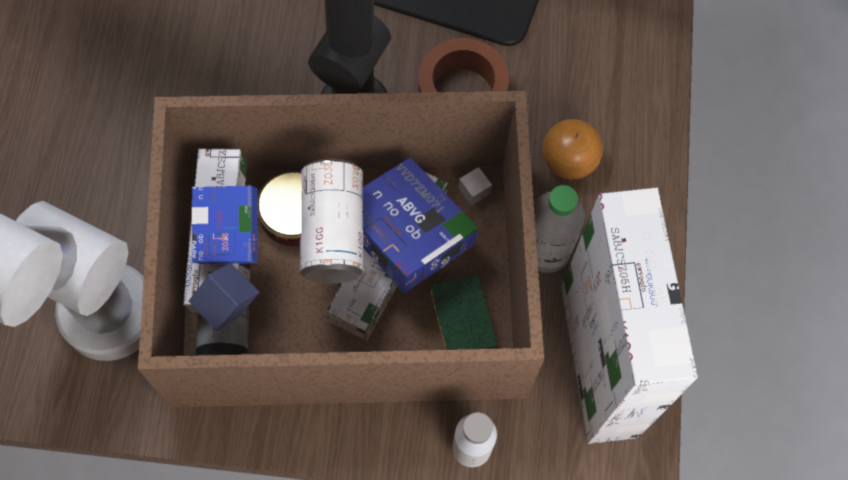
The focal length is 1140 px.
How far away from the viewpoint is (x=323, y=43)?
4.069ft

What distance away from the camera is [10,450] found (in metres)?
2.019

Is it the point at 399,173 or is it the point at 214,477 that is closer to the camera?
the point at 399,173

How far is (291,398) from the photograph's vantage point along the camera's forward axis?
1.258 meters

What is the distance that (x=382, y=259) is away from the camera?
125.5 cm

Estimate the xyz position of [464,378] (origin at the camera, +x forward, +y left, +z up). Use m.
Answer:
(1.196, -0.042, -0.145)

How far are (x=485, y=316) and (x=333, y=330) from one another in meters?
0.175

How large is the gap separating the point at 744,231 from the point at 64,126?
4.344 ft

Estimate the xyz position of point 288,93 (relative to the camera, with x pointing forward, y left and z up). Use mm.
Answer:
(1425, 169, 182)

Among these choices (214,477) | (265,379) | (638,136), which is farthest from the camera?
(214,477)

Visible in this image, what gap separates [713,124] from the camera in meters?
2.274

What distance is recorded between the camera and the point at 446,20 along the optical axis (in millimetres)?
1455

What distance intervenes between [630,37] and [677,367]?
0.578 meters

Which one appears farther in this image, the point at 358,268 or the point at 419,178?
the point at 419,178

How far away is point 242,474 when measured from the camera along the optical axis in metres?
2.011

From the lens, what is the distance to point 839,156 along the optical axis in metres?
2.253

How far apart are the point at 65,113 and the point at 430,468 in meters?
0.624
